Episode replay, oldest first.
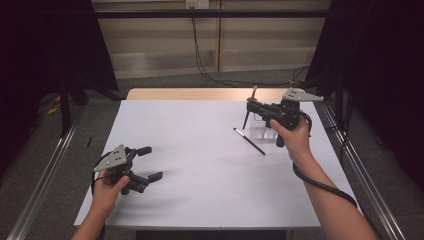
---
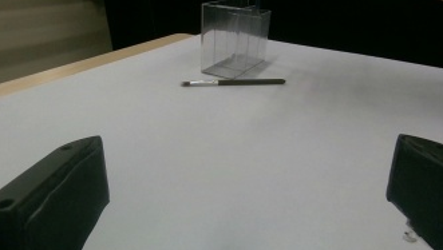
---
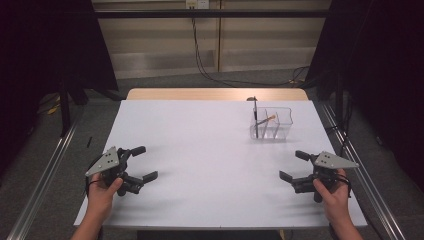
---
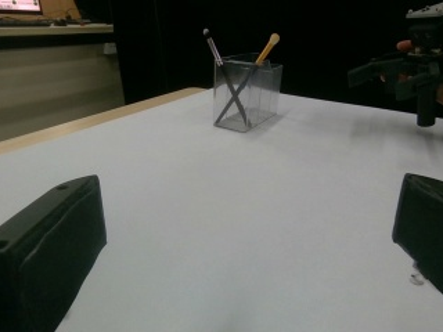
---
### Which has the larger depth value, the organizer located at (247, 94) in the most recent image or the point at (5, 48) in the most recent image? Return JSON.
{"result": "point at (5, 48) in the most recent image"}

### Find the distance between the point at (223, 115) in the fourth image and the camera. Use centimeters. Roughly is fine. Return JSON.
{"result_cm": 46}

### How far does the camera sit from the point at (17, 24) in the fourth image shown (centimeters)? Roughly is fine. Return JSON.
{"result_cm": 139}

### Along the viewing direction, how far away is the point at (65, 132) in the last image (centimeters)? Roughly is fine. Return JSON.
{"result_cm": 48}

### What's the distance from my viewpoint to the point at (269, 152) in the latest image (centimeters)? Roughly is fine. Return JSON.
{"result_cm": 40}

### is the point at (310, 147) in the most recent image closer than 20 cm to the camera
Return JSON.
{"result": false}

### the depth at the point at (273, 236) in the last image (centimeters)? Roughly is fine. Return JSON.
{"result_cm": 25}

